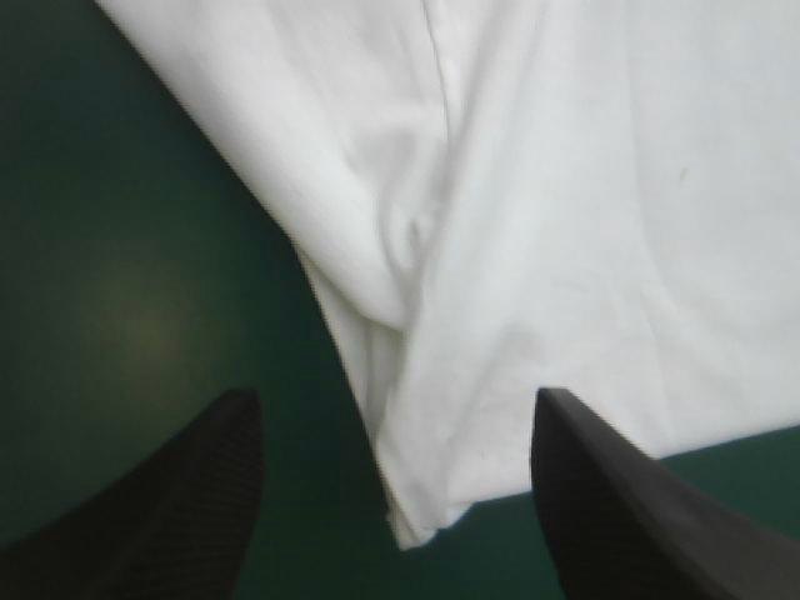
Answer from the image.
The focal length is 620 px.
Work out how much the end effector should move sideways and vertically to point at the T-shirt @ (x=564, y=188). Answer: Move 2.6 inches right and 0.6 inches up to align with the T-shirt @ (x=564, y=188).
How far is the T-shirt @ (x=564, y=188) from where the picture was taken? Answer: It's roughly 9.5 inches from the lens.
